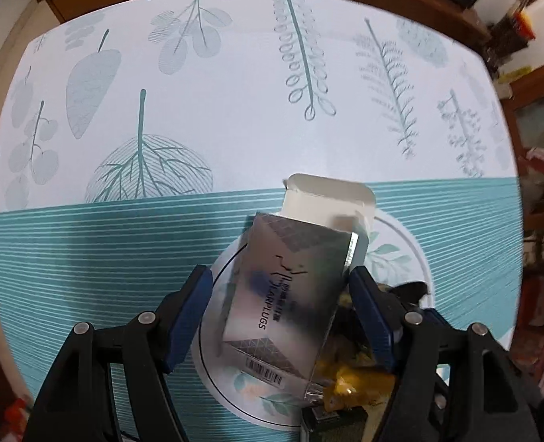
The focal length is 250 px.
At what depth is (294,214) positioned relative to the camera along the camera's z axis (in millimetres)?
174

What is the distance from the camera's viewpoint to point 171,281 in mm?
166

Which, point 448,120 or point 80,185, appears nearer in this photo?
point 80,185

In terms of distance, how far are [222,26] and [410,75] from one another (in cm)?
21.0

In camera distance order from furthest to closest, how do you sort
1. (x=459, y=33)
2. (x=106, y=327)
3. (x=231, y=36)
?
(x=459, y=33)
(x=231, y=36)
(x=106, y=327)

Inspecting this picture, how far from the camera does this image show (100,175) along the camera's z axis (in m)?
0.162

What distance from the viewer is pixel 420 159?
0.654ft

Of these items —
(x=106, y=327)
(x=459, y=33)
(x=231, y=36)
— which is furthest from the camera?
(x=459, y=33)

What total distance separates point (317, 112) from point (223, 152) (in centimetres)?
8.5

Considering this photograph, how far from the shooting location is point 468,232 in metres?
0.205

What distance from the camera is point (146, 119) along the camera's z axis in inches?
6.68

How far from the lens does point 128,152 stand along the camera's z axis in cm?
16.6

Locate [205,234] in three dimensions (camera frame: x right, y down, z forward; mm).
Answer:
(-48, 10, 172)

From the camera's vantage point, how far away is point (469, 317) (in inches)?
8.02

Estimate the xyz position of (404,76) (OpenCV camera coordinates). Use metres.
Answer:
(0.143, -0.155, 0.205)

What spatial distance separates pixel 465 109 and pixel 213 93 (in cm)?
30.2

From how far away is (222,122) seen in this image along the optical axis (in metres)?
0.177

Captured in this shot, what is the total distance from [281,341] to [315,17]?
11.85 inches

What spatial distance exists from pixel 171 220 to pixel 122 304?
80 millimetres

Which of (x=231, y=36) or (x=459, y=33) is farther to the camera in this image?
(x=459, y=33)

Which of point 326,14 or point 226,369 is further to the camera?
point 326,14

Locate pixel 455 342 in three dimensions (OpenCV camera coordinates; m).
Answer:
(0.064, 0.045, 0.061)

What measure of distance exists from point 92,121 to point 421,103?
1.074 ft
